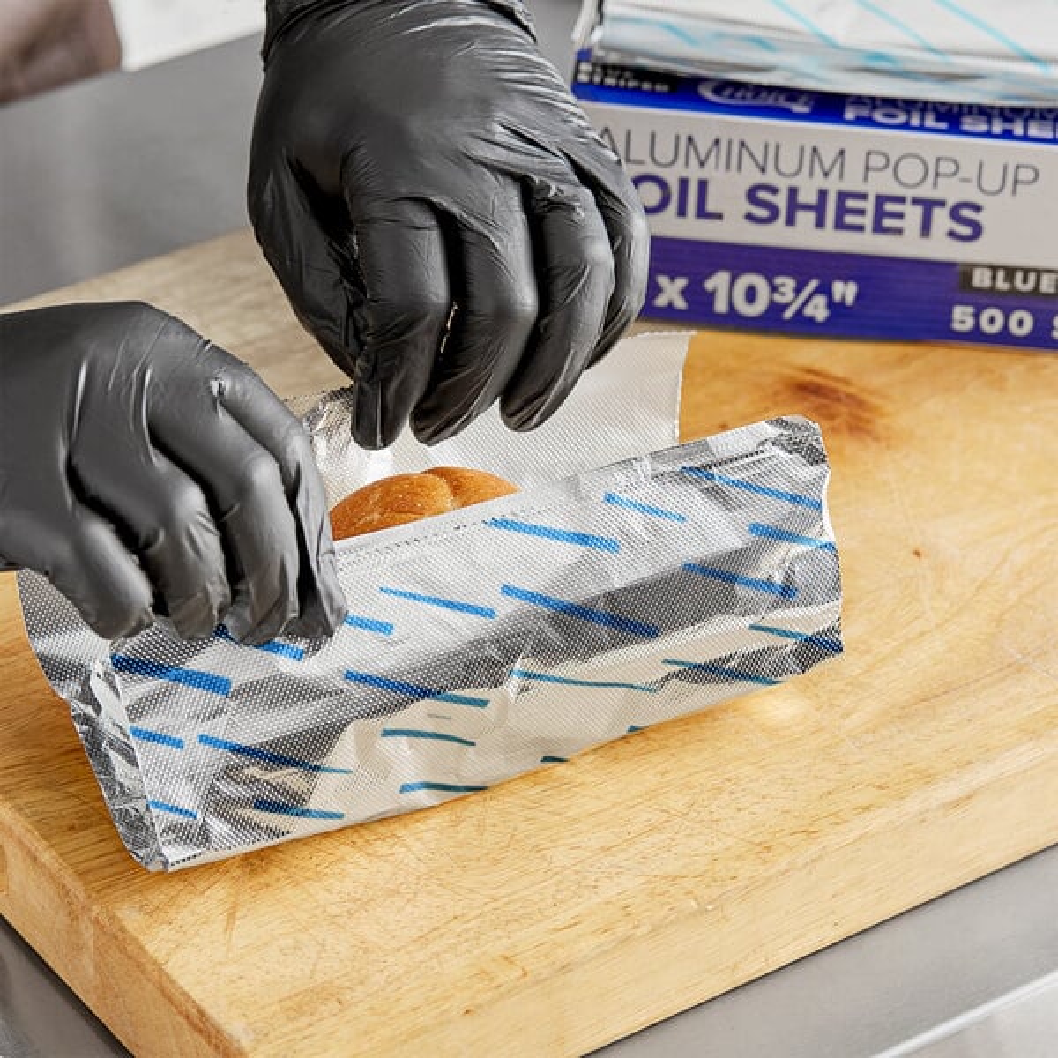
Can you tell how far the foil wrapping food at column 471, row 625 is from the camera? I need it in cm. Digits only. 94.1
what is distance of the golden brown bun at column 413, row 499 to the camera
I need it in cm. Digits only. 99.1
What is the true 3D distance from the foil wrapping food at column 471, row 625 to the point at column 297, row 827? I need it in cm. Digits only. 8.6
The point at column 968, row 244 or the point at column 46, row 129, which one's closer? point at column 968, row 244
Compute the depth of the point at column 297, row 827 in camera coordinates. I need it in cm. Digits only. 92.8
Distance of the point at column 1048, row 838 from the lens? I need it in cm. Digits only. 98.0
